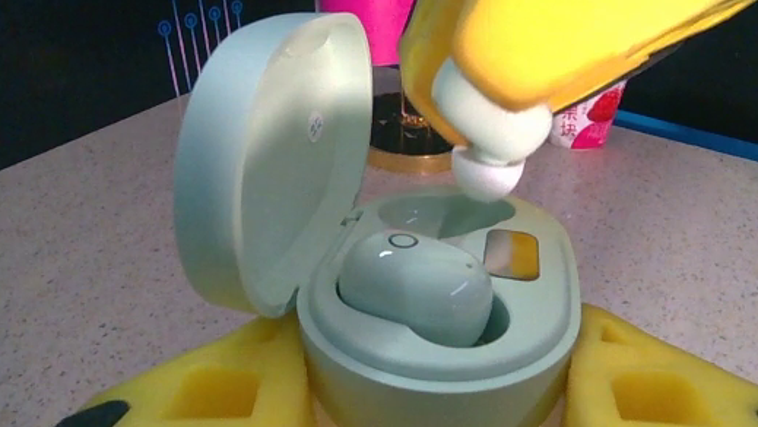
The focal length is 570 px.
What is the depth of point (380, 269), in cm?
8.2
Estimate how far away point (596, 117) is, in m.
0.590
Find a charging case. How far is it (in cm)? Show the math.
Location: (273, 144)
Endpoints: (200, 77), (540, 423)
Size in pixels = √((540 - 200)² + (423 - 77)²) = 485 px
Physical size ≈ 6.7 cm
Depth = focal length · physical size / size in pixels = 570 · 6.7 / 485 = 7.9 cm
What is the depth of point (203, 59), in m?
0.715
